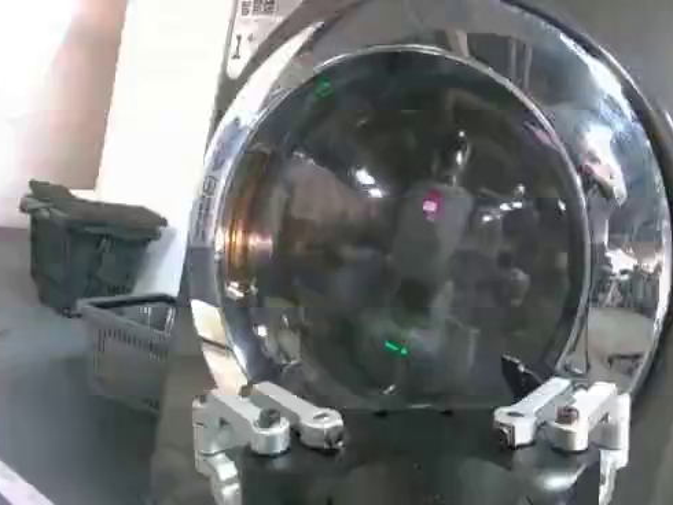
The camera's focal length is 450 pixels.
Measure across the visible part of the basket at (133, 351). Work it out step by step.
Actual span ≈ 29.1 cm
Edge pixels: (127, 297), (127, 404)
Span in the image = 404 - 297 = 107 px
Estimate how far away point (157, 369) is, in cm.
108.5
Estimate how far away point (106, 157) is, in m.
1.978
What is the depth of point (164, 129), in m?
1.807
